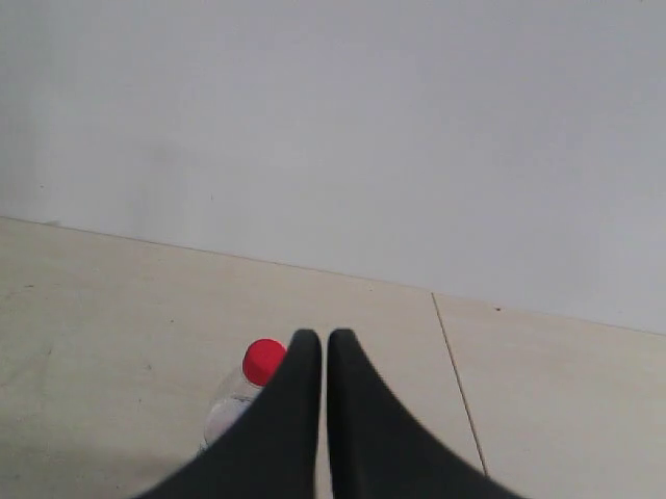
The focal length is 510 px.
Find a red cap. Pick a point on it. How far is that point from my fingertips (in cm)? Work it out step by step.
Where the fingertips would meet: at (329, 364), depth ≈ 12.0 cm
Red cap: at (264, 356), depth ≈ 38.1 cm
Forward = object depth − fingertip depth = 38.1 − 12.0 = 26.1 cm
Right of the fingertips ≈ -4.9 cm
Down from the fingertips ≈ 6.3 cm
Distance = √(forward² + right² + down²) = √(26.1² + (-4.9)² + 6.3²) = 27.3 cm
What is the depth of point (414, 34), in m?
0.598
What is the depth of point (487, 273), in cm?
84.1
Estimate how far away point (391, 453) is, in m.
0.070
